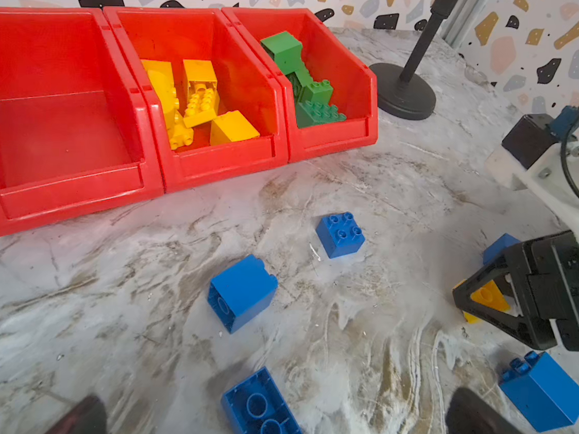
> To shift the view from the yellow brick at pixel (232, 127) toward the square blue lego at pixel (537, 385), should the camera pan right or left?
Right
> In image terms, which way, left or right, should the gripper shift to go from the square blue lego at pixel (537, 385) over to the yellow brick at pixel (232, 127)?
Left
